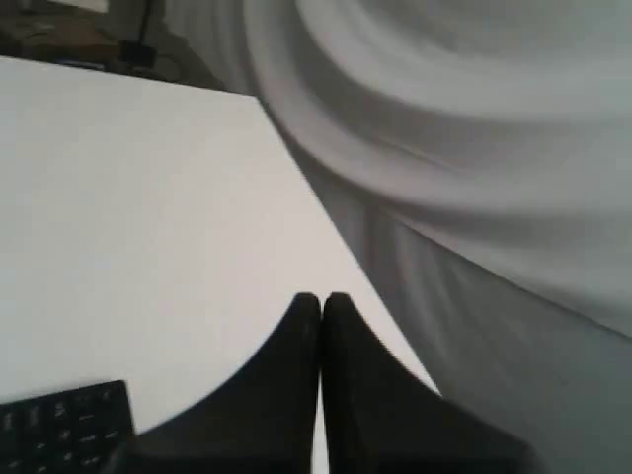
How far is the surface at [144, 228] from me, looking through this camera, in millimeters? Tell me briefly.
The camera is separated from the surface at [144, 228] by 658 mm.

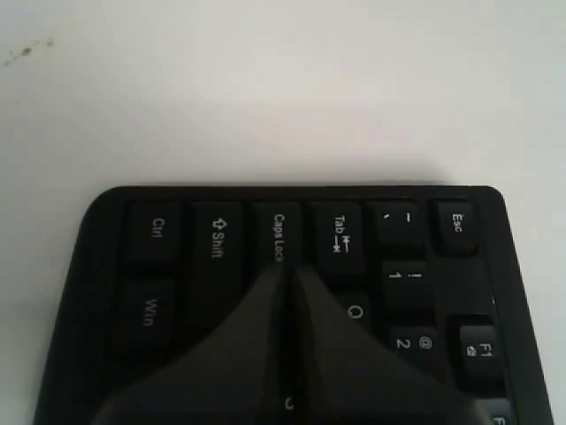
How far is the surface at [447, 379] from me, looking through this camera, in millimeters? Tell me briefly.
The camera is separated from the surface at [447, 379] by 123 mm.

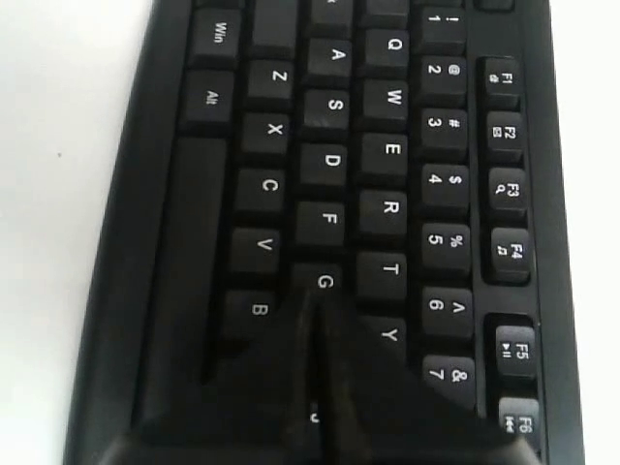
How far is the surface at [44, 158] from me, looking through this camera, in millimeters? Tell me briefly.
The camera is separated from the surface at [44, 158] by 168 mm.

